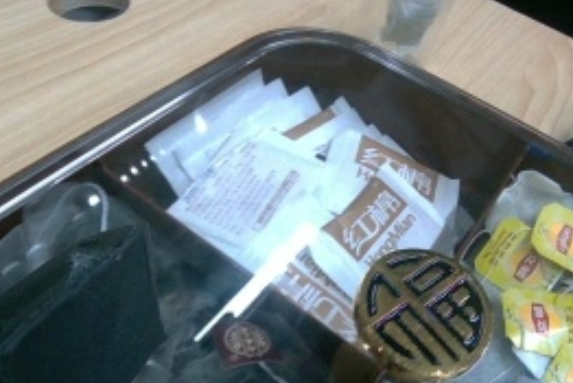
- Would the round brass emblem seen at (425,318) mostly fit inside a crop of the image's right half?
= yes
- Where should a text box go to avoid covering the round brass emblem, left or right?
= left
